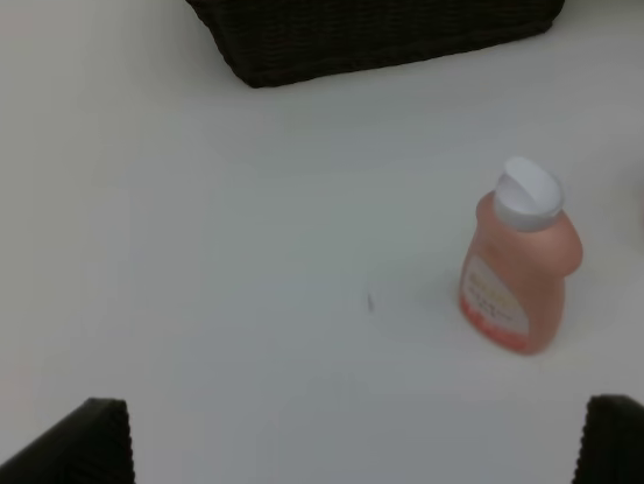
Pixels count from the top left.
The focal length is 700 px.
depth check: the spot at pixel (417,370) beyond the bottle seen at (516,267)? Write 1 for yes and 0 for no. -> 1
How far does the dark basket seen at (367,23) sit from the bottle seen at (516,267)? -> 22.0 centimeters
Depth comparison between the spot at pixel (263,255) and the spot at pixel (172,69): which is farther? -> The spot at pixel (172,69)
Let me know the depth of the dark basket seen at (367,23). -> 46.1 centimeters
Could you estimate how far the spot at pixel (407,13) is from the camera? -> 46.2 centimeters
Between the spot at pixel (37,165) and the spot at pixel (97,215), what's the distance? -> 6.2 centimeters
